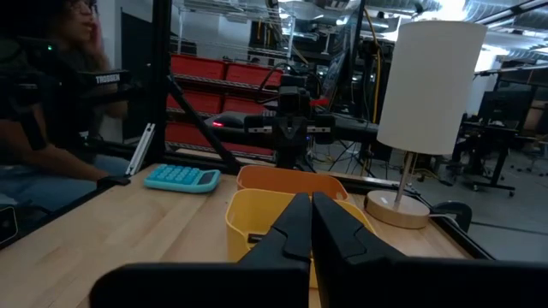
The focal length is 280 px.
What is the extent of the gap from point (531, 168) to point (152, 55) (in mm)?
6785

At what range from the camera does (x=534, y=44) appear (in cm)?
467.1

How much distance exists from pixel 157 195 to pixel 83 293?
0.905 ft

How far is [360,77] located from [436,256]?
1.037 meters

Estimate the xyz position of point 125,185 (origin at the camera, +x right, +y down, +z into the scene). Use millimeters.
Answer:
(-324, 63, 597)

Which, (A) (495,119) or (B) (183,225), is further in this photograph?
(A) (495,119)

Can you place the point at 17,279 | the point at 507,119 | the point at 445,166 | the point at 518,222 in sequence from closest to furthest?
the point at 17,279
the point at 518,222
the point at 507,119
the point at 445,166

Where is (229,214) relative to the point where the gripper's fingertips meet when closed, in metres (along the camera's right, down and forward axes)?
(-0.076, 0.062, 0.277)

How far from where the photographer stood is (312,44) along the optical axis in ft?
16.128

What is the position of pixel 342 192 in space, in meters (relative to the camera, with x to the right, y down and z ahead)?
(0.130, 0.072, 0.545)

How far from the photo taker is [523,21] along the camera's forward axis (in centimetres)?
437.4

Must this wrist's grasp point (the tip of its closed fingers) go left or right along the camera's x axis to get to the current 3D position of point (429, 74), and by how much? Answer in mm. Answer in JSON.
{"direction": "right", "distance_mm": 277}

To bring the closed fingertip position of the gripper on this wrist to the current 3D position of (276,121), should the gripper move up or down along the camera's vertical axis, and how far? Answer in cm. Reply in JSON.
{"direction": "up", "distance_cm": 9.0}

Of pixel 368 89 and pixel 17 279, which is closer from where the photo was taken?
pixel 17 279

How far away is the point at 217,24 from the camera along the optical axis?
15.803 ft

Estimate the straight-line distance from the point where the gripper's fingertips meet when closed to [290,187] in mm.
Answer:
510

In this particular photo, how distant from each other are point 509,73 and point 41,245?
19.830 feet

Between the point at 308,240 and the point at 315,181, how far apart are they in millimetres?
552

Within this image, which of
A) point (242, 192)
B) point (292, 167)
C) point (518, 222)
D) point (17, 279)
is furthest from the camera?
point (518, 222)

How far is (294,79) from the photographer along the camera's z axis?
0.636 m

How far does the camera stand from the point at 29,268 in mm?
336

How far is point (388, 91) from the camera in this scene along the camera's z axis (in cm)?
60.1

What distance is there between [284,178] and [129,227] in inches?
12.20

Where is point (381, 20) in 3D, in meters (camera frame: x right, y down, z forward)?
(1.886, -2.440, 4.972)

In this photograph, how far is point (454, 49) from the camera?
49.5cm

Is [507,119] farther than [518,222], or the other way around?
[507,119]

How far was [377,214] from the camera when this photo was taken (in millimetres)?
617
